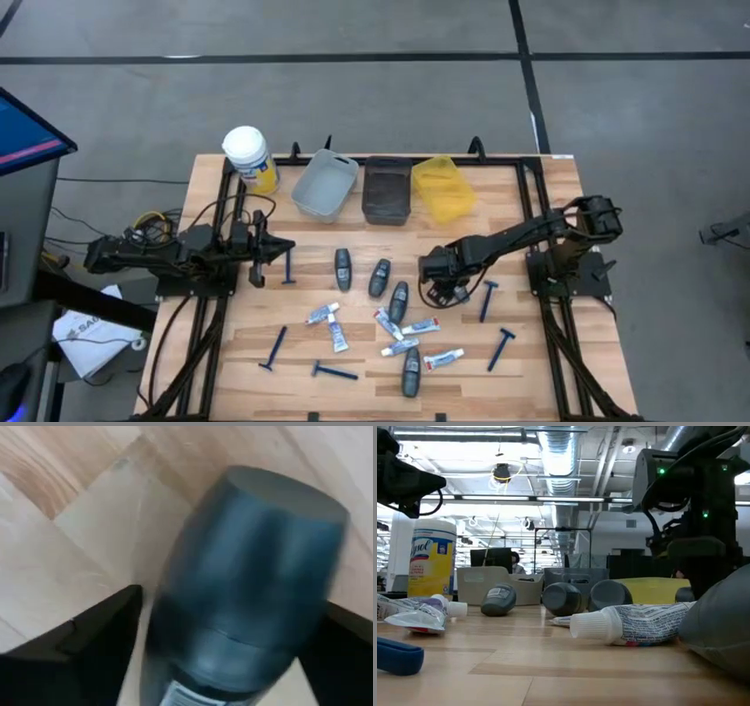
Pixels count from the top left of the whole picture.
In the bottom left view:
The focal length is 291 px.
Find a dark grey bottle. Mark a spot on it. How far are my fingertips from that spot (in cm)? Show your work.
Where the fingertips would meet: pixel (212, 597), depth ~ 10.9 cm
Dark grey bottle: pixel (250, 578), depth ~ 7.0 cm
Ahead = object depth - fingertip depth = 7.0 - 10.9 = -3.9 cm
Right of the fingertips ~ 0.5 cm
Down from the fingertips ~ -1.1 cm
Total distance = sqrt(ahead**2 + right**2 + down**2) = sqrt((-3.9)**2 + 0.5**2 + (-1.1)**2) = 4.1 cm
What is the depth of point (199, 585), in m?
0.075
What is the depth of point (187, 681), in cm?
8.0
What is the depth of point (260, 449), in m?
0.092
